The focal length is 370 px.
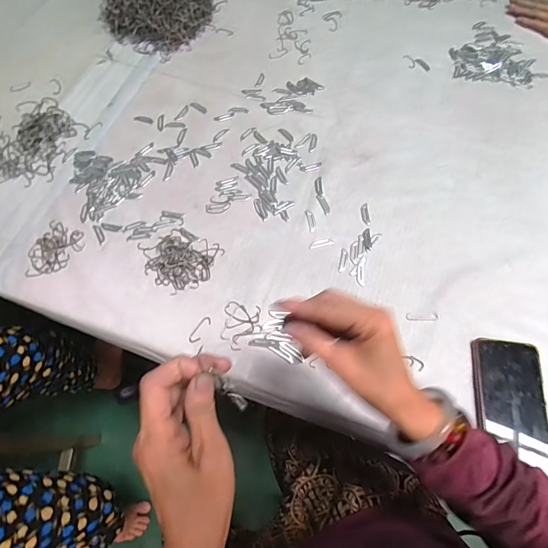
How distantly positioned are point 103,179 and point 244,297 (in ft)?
0.989

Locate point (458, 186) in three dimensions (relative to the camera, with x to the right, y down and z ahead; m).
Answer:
(0.289, -0.137, 0.584)

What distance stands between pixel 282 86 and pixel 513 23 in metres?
0.470

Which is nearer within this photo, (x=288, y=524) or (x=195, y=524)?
(x=195, y=524)

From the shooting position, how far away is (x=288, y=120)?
0.636 metres

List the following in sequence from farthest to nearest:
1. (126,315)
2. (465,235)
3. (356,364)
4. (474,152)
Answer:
(474,152)
(465,235)
(126,315)
(356,364)

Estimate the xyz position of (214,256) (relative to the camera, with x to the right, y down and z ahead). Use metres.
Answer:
(-0.086, -0.026, 0.534)

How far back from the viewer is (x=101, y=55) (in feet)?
2.331

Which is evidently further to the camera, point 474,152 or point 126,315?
point 474,152

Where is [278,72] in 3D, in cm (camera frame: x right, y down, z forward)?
(0.8, -37.0, 68.5)

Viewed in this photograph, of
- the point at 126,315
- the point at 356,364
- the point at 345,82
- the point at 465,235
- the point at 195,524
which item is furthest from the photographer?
the point at 345,82

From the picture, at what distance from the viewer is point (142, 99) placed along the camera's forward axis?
25.88 inches

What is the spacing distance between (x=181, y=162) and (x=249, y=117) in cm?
14.4

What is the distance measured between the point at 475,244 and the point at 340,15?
546 mm

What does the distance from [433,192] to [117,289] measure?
1.601ft

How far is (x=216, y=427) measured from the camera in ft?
0.812

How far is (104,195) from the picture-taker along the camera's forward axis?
22.72 inches

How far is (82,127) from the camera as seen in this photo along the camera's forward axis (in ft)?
2.077

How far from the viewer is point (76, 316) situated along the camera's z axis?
19.52 inches

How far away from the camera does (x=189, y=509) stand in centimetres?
22.5

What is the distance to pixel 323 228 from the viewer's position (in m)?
0.552

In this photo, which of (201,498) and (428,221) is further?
(428,221)

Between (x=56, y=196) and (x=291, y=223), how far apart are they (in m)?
0.365
